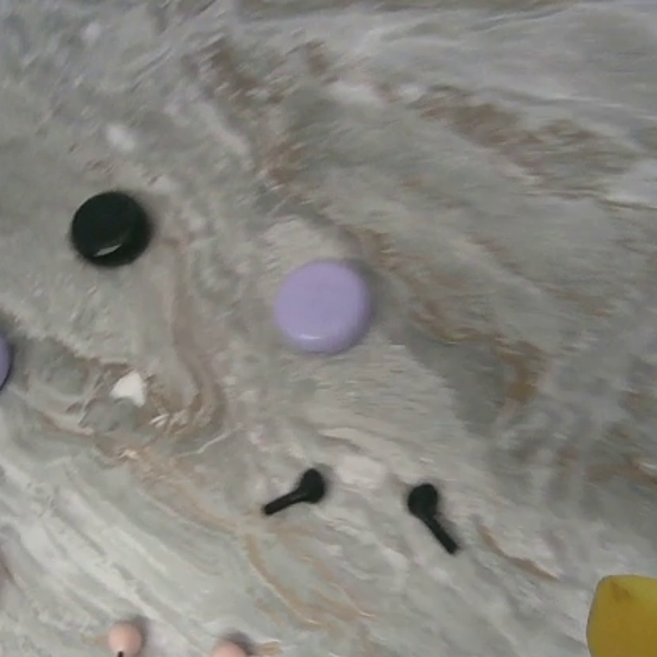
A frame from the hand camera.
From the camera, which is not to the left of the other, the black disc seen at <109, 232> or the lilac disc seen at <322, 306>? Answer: The lilac disc
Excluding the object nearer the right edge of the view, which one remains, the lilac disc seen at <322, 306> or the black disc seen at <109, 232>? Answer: The black disc
